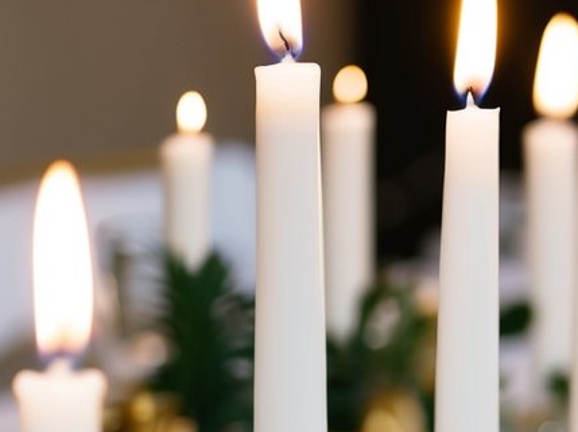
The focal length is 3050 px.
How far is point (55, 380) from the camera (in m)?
0.706
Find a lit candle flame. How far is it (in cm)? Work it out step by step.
Position in the image: (62, 263)
Edge pixels: (59, 162), (63, 353)
Apparent size = √((63 - 59)² + (353 - 162)²) = 191 px
Physical size ≈ 4.6 cm
Distance from the camera = focal length · physical size / apparent size = 3050 · 4.6 / 191 = 73.5 cm
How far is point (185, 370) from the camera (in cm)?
136.3
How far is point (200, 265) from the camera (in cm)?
135.3
